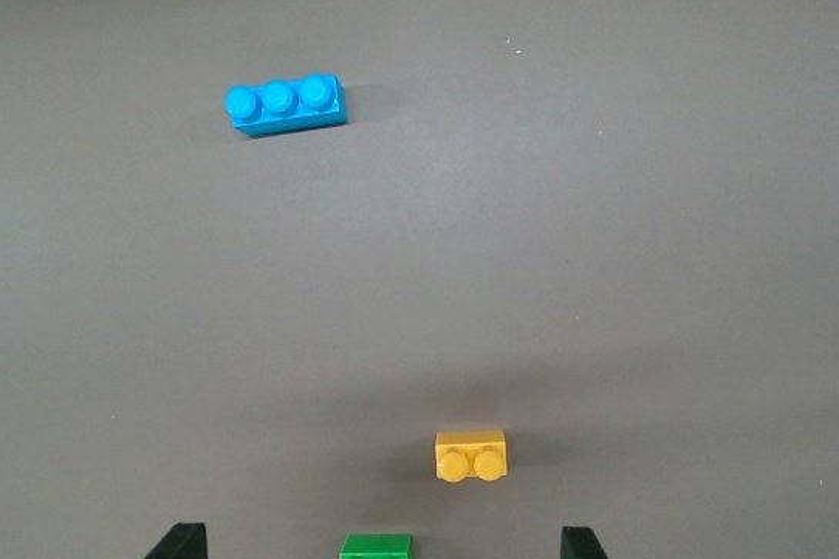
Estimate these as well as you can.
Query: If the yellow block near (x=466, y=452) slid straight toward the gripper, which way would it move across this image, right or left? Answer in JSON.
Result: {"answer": "left"}
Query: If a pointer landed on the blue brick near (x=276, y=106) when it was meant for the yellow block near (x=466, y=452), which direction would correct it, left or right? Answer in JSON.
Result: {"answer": "right"}
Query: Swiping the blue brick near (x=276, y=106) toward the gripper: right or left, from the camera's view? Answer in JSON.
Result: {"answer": "right"}
